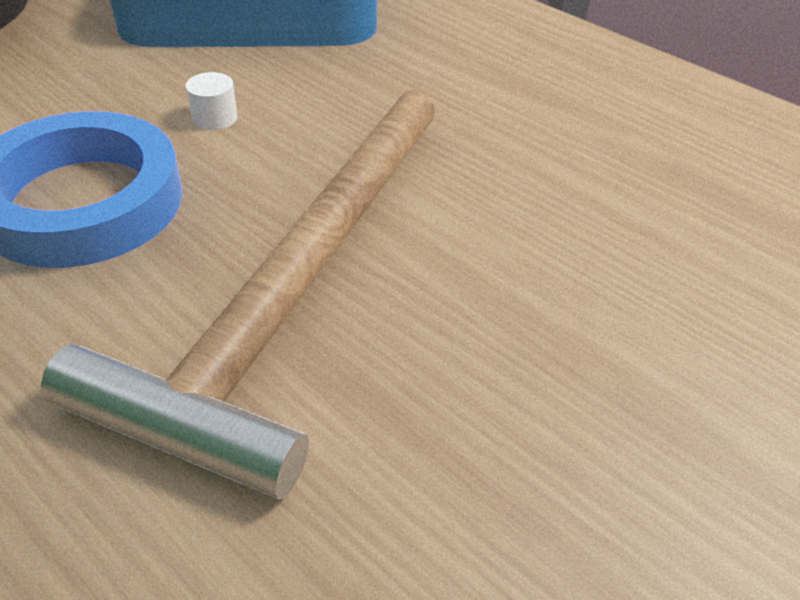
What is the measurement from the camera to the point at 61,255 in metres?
0.381

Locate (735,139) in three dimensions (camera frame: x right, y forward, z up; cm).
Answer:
(21.8, 49.3, 10.4)

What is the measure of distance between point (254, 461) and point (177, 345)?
93 millimetres

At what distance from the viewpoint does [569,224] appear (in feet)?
1.399

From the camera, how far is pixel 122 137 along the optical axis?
43.4cm

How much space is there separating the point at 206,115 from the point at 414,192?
14.2cm

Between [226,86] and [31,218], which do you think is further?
[226,86]

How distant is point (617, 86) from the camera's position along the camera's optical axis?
536mm

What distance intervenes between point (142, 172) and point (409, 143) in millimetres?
152

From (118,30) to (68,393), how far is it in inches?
13.78

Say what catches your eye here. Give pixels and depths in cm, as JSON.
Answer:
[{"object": "hammer", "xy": [239, 337], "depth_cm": 32.7}, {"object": "cylinder", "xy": [212, 101], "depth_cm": 46.5}]

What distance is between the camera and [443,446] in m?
0.320

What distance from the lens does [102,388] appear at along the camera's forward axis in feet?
0.997

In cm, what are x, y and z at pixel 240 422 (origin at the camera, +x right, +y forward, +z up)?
(-6.2, 29.3, -4.7)

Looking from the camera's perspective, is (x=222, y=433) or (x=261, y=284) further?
(x=261, y=284)

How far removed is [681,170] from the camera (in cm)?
46.7

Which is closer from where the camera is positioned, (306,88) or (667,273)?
(667,273)

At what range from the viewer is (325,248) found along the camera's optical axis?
1.238 feet
